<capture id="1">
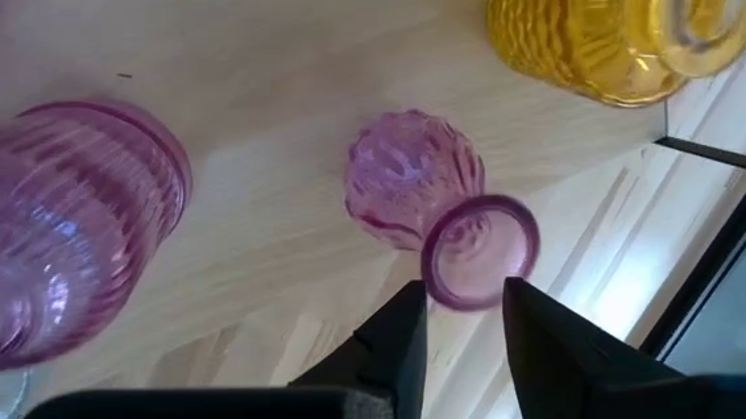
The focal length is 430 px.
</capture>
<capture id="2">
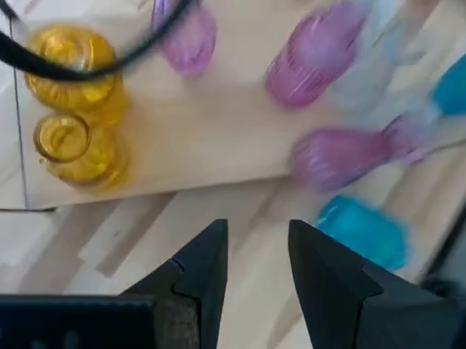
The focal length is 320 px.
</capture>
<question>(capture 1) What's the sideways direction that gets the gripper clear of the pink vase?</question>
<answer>right</answer>
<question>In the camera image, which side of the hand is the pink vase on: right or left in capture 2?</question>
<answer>right</answer>
